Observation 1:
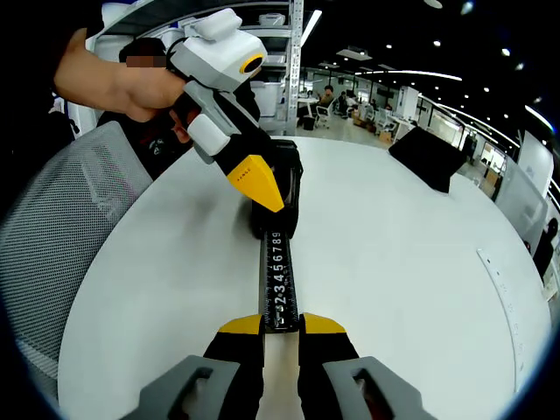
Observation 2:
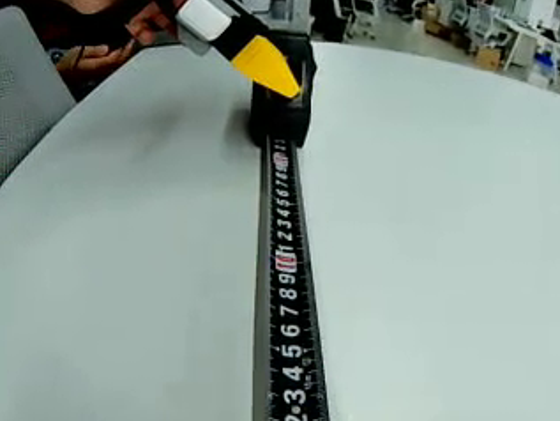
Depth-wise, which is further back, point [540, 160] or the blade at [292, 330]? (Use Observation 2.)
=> Point [540, 160]
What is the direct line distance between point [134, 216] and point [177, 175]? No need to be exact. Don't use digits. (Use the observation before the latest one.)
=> One hundred thirty-one millimetres
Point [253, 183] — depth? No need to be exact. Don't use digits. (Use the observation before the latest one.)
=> One hundred thirty-nine millimetres
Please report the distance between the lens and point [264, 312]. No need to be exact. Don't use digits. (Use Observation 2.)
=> One hundred sixty-one millimetres
